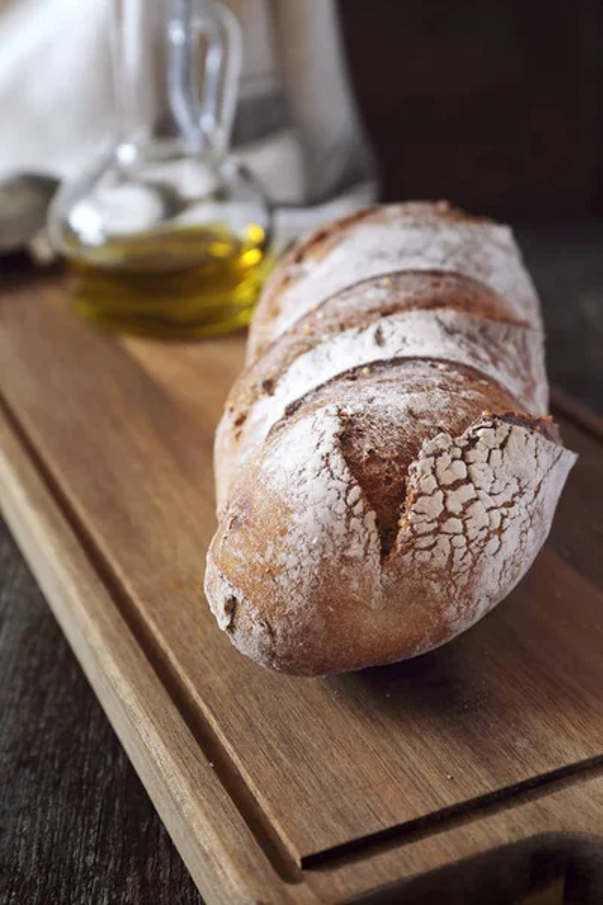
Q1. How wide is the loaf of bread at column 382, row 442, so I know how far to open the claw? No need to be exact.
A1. roughly 112 mm

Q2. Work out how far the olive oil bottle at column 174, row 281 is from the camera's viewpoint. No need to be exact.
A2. Close to 831 mm.

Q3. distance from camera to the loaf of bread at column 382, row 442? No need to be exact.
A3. About 583 mm from the camera.

